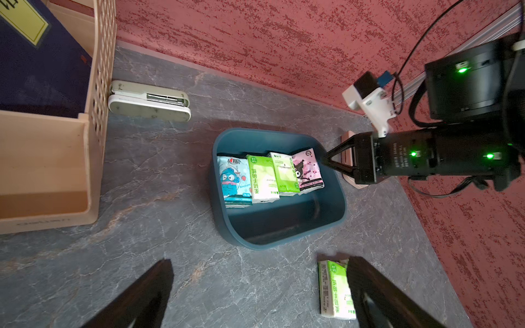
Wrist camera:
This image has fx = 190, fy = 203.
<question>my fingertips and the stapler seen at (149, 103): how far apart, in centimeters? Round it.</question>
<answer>27 cm.</answer>
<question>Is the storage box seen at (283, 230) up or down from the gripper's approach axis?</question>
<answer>Down.</answer>
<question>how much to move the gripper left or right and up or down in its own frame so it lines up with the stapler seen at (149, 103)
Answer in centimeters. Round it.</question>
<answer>Left: 16 cm; up: 4 cm.</answer>
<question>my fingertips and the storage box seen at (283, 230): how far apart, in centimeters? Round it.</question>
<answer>23 cm.</answer>
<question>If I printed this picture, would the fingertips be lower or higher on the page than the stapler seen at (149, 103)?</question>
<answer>Lower.</answer>
